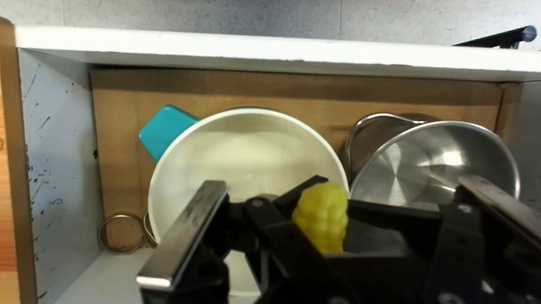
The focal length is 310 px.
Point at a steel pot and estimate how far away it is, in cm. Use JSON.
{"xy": [405, 168], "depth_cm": 25.1}
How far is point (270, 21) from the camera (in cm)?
69.2
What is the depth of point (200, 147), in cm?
23.0
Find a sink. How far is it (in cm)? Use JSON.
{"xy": [270, 48], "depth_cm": 16.5}
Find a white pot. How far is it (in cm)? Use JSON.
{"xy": [245, 144], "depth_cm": 24.6}
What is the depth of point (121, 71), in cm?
23.0
